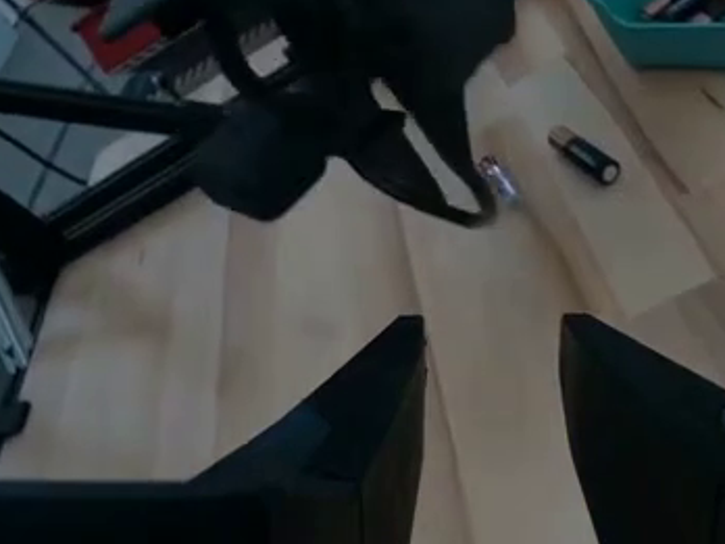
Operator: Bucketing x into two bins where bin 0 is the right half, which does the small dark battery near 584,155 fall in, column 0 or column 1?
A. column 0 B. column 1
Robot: A
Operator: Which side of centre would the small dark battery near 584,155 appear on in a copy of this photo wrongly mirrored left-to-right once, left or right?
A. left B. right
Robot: A
